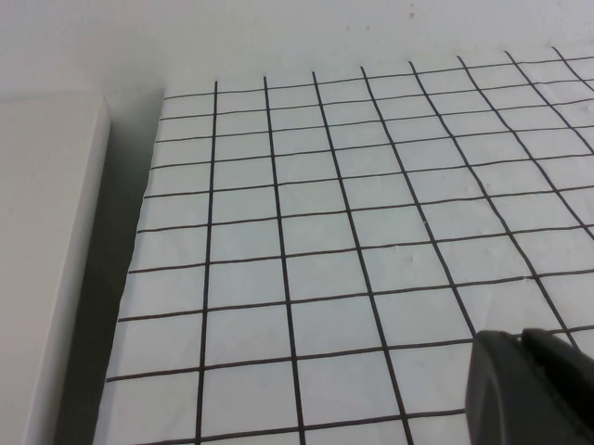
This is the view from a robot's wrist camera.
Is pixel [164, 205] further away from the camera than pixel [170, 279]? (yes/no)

Yes.

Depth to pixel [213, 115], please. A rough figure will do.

I'd estimate 22 inches.

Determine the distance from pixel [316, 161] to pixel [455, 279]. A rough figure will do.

Roughly 7 inches.

